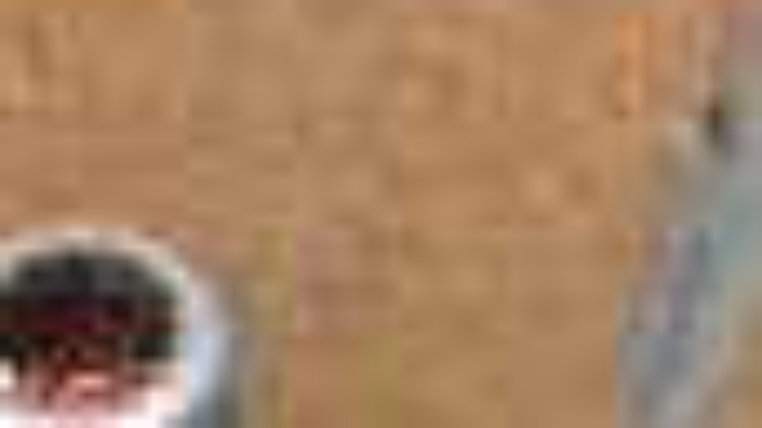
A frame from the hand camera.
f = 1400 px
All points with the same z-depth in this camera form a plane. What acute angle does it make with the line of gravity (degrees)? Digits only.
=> 46
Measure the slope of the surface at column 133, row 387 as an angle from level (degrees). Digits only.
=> 8
